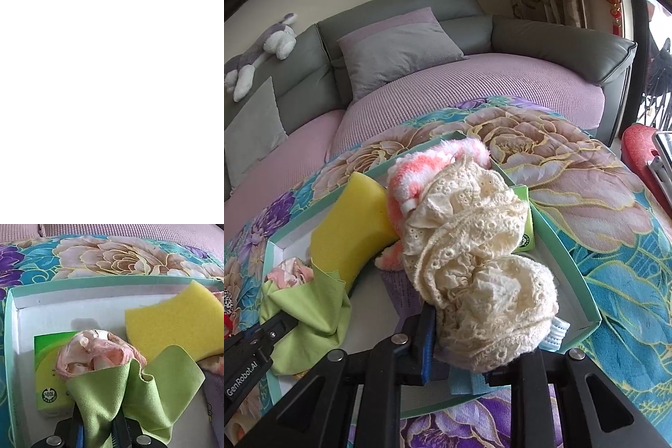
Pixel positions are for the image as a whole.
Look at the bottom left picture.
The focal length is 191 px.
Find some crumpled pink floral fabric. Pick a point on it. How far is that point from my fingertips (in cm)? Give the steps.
Where the fingertips would meet: at (94, 405), depth ≈ 13.1 cm
Crumpled pink floral fabric: at (92, 353), depth ≈ 11.1 cm
Forward = object depth - fingertip depth = 11.1 - 13.1 = -2.0 cm
Right of the fingertips ≈ -0.1 cm
Down from the fingertips ≈ -3.6 cm
Distance = √(forward² + right² + down²) = √((-2.0)² + (-0.1)² + (-3.6)²) = 4.1 cm
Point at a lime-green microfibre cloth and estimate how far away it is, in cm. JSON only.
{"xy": [105, 400], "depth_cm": 9.4}
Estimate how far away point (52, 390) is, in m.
0.128
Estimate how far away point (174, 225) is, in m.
0.390
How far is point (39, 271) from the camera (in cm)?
22.1
